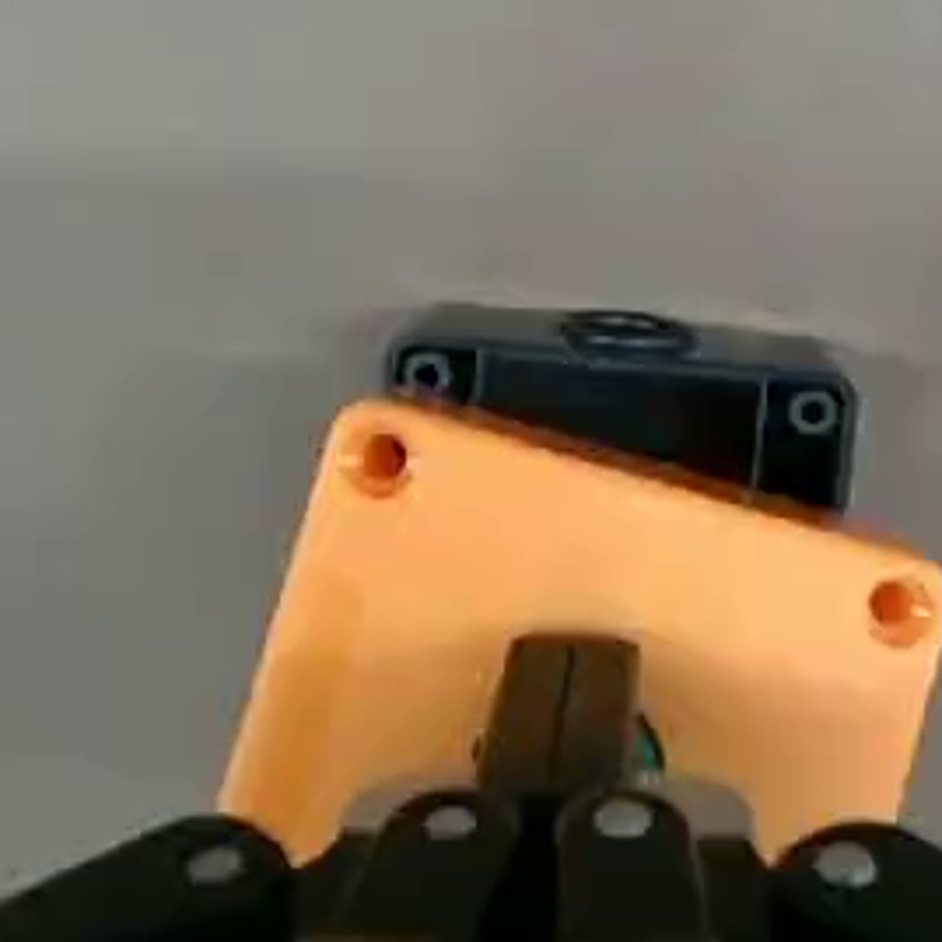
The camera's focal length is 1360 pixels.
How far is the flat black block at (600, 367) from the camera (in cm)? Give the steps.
Real size ≈ 6.7 cm
Opposite edges: (417, 317), (853, 436)
Size in the image = sqrt((853 - 417)^2 + (436 - 317)^2) = 452 px
Depth = focal length * real size / size in the image = 1360 * 6.7 / 452 = 20.2 cm
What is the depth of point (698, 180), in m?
0.226
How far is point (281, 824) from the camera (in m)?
0.162
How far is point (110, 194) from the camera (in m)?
0.227
